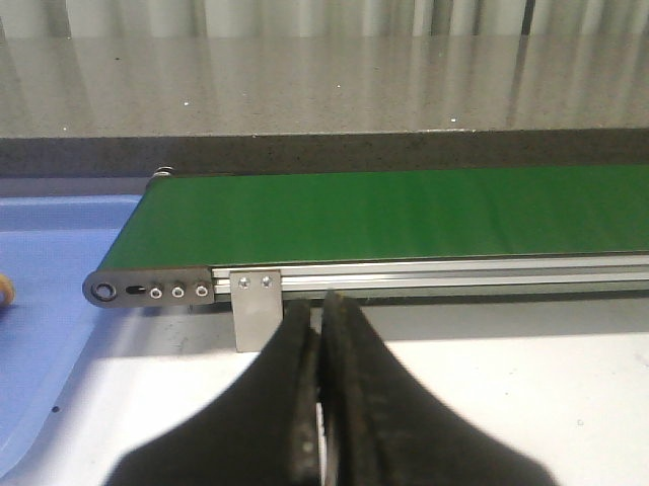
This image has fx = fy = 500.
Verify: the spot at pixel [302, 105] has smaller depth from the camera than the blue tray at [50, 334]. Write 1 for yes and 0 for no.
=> 0
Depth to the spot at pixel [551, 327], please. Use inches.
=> I'd say 14.9 inches.
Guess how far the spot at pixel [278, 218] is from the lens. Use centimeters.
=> It's roughly 38.6 centimeters from the lens.
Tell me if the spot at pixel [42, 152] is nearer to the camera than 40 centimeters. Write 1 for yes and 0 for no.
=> 0
